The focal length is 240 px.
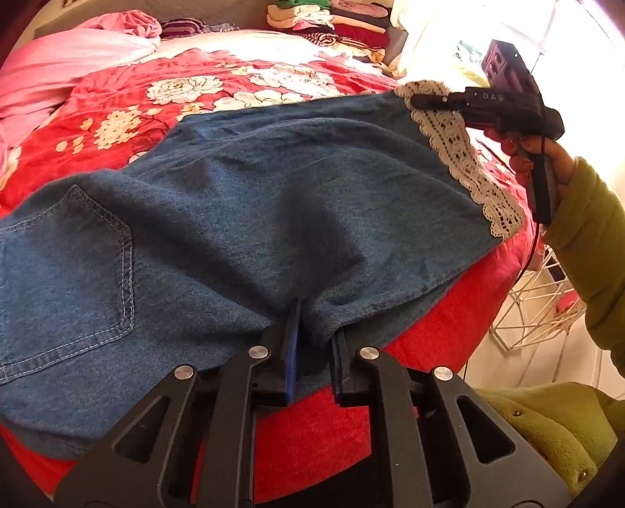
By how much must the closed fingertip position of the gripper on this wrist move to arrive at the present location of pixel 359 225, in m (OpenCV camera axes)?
(0.027, -0.048, 0.005)

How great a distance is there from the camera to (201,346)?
94 mm

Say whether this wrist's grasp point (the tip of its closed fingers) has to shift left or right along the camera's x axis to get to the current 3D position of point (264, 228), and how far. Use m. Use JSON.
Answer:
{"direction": "left", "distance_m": 0.025}

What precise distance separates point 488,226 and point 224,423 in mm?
222

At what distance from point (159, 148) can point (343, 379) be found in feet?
0.631

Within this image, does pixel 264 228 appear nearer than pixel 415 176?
Yes

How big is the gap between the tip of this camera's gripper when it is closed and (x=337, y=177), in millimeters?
86

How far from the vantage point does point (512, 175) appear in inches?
13.42

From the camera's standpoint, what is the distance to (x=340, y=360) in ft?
0.250

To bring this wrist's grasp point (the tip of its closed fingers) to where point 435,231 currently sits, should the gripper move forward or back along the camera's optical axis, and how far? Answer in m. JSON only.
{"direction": "forward", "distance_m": 0.025}

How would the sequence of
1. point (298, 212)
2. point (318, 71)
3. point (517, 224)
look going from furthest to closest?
point (318, 71)
point (517, 224)
point (298, 212)

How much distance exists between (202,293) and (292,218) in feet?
0.212

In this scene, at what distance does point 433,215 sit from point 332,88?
319mm

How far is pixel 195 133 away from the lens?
15.9 cm

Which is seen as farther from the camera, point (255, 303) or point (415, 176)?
point (415, 176)

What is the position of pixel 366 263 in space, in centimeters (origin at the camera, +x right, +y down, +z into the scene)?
(2.9, 0.7, 12.3)

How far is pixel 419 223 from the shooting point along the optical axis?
155 mm

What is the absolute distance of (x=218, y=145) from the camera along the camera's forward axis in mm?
151

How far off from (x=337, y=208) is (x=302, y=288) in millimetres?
50

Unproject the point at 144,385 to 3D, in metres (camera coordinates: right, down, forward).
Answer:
(-0.074, 0.060, 0.074)

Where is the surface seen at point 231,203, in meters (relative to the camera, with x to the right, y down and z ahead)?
(-0.044, -0.025, 0.127)

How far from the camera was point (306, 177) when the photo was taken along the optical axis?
5.88 inches

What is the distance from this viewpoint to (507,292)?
200 millimetres

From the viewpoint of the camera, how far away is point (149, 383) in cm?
7.6

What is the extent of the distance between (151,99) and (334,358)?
351 millimetres

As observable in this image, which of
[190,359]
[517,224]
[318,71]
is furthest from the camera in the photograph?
[318,71]

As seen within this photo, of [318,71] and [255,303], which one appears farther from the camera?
[318,71]
